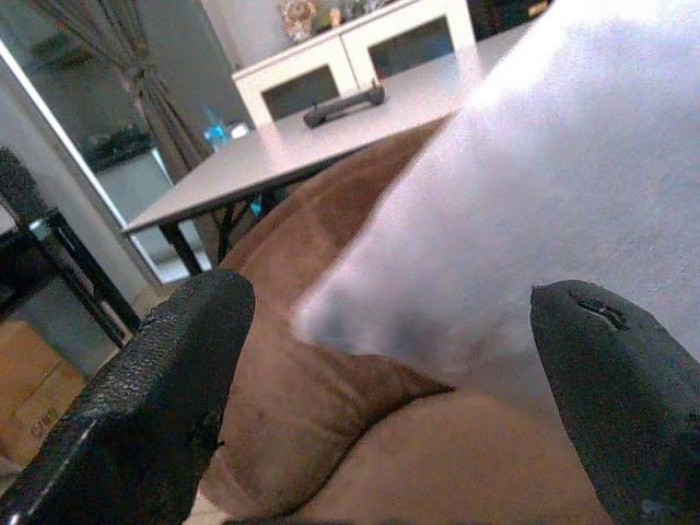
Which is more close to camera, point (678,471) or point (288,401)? point (678,471)
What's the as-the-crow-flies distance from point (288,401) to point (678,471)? 22.6 inches
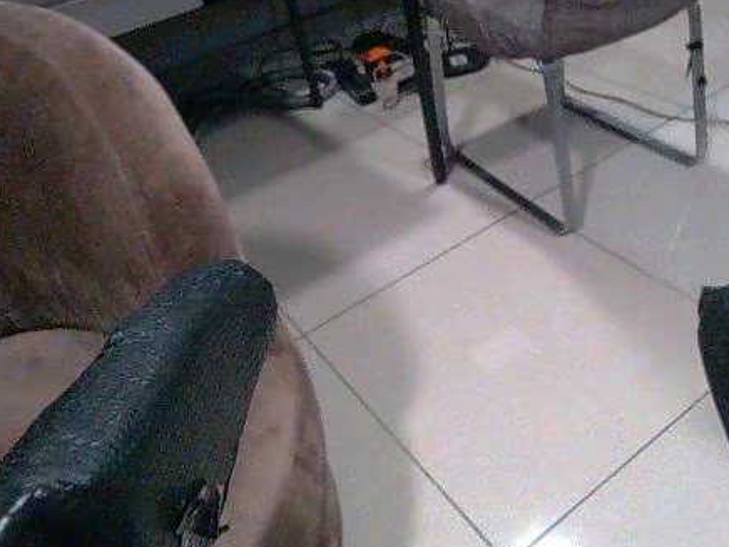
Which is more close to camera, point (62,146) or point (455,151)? point (62,146)
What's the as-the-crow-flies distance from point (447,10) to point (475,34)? 4.0 inches
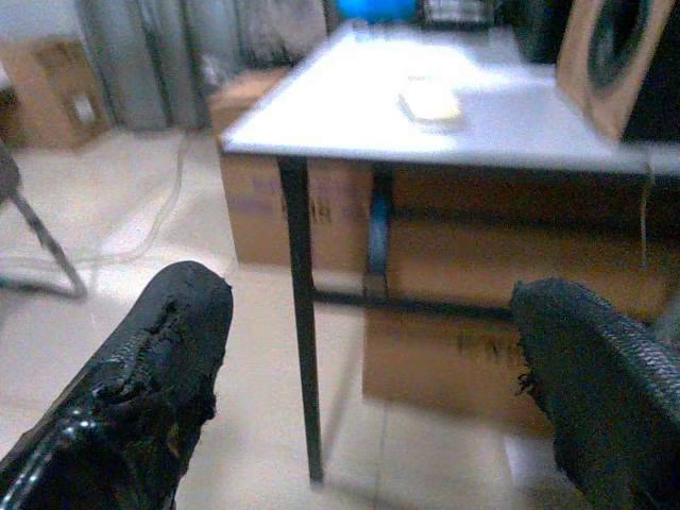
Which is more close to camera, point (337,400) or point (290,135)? point (290,135)
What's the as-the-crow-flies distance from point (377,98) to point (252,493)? 29.6 inches
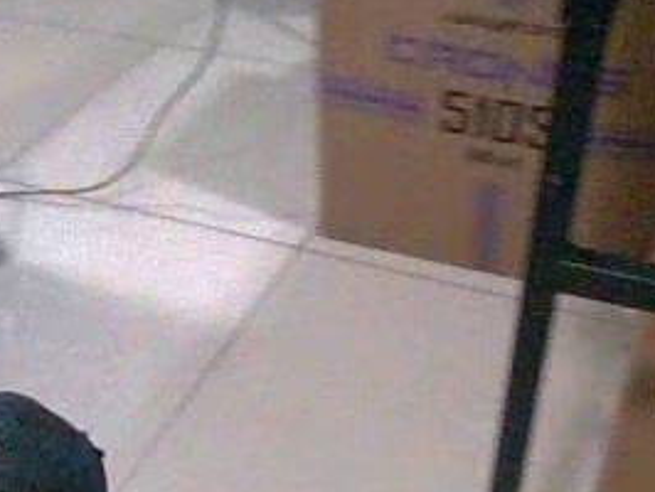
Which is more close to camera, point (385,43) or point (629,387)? point (629,387)
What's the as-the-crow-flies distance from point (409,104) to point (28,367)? 22.6 inches
